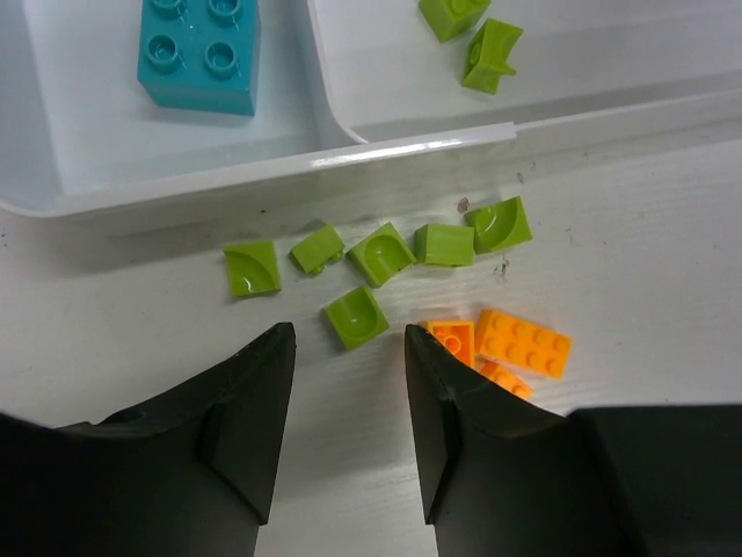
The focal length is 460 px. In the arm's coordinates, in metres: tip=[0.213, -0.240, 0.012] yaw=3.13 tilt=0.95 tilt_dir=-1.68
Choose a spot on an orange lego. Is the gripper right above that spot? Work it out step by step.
Orange lego: at (508, 339)
Spot straight below the gripper: (355, 334)
Offset right in the picture ≈ 0.053 m
Offset up in the picture ≈ -0.002 m
Picture right, in the arm's axes = (cos(yaw), sin(yaw)) = (cos(3.13), sin(3.13)) = (-1.000, 0.012)
Picture up, in the arm's axes = (-sin(yaw), cos(yaw)) = (-0.012, -1.000)
Move = offset right * picture right + offset up * picture up = 0.053 * (-1.000, 0.012) + (-0.002) * (-0.012, -1.000) = (-0.053, 0.003) m
Target = tip + move = (0.213, -0.240) + (-0.053, 0.003) = (0.160, -0.237) m
Distance to move = sqrt((-0.053)^2 + 0.003^2) = 0.053 m
Lined up (within 0.02 m)? 0.053 >= 0.02, so no
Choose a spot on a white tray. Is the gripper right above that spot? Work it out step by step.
White tray: at (356, 72)
Spot straight below the gripper: (355, 334)
Offset right in the picture ≈ 0.001 m
Offset up in the picture ≈ 0.089 m
Picture right, in the arm's axes = (cos(yaw), sin(yaw)) = (cos(3.13), sin(3.13)) = (-1.000, 0.012)
Picture up, in the arm's axes = (-sin(yaw), cos(yaw)) = (-0.012, -1.000)
Move = offset right * picture right + offset up * picture up = 0.001 * (-1.000, 0.012) + 0.089 * (-0.012, -1.000) = (-0.002, -0.089) m
Target = tip + move = (0.213, -0.240) + (-0.002, -0.089) = (0.211, -0.329) m
Distance to move = sqrt((-0.002)^2 + (-0.089)^2) = 0.089 m
Lined up (within 0.02 m)? 0.089 >= 0.02, so no
